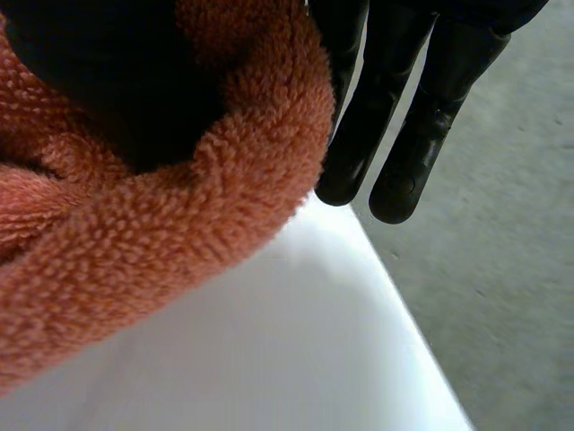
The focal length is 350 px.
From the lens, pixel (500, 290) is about 0.56 m away.
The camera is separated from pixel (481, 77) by 0.46 m.
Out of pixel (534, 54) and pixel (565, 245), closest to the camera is pixel (534, 54).
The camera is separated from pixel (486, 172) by 0.50 m.
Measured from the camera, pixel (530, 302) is 0.57 m away.
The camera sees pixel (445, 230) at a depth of 0.53 m.
